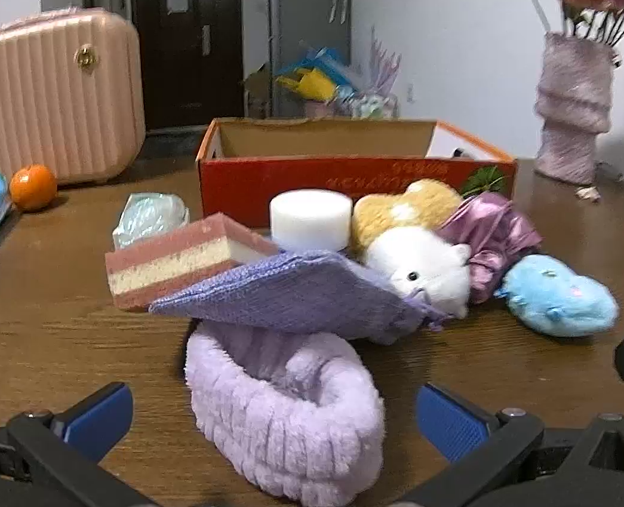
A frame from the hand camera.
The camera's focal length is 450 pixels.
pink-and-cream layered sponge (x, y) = (171, 260)
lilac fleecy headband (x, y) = (291, 408)
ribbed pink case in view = Y
